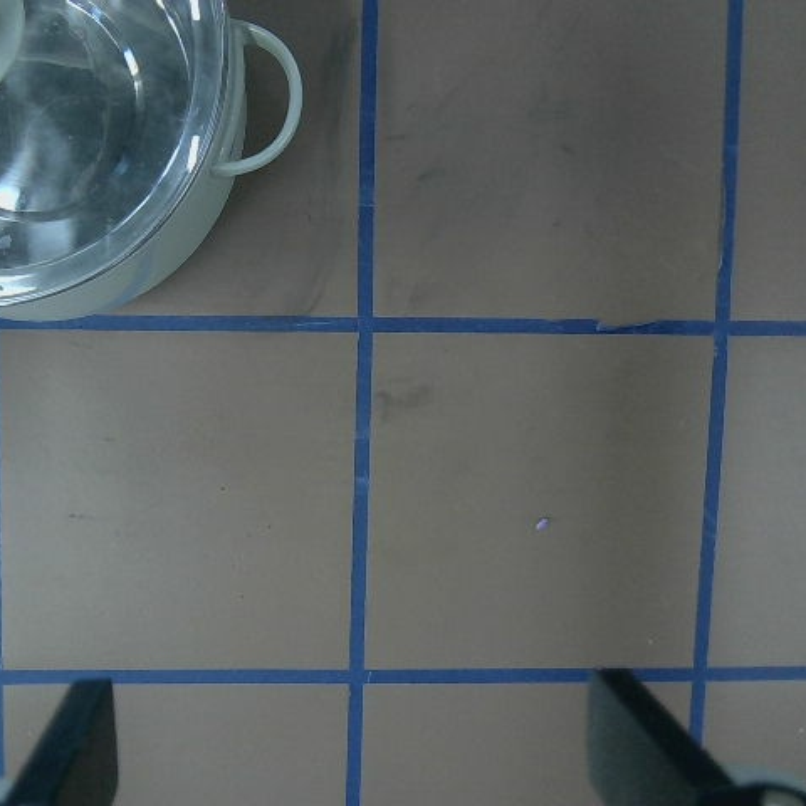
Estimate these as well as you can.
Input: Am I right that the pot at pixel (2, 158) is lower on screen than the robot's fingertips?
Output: No
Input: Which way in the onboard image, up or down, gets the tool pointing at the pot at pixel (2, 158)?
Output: Up
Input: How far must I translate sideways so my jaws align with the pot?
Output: Left by 16.0 cm
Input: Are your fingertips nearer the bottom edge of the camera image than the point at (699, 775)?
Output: No
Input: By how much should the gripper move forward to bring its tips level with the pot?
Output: Approx. 25.7 cm
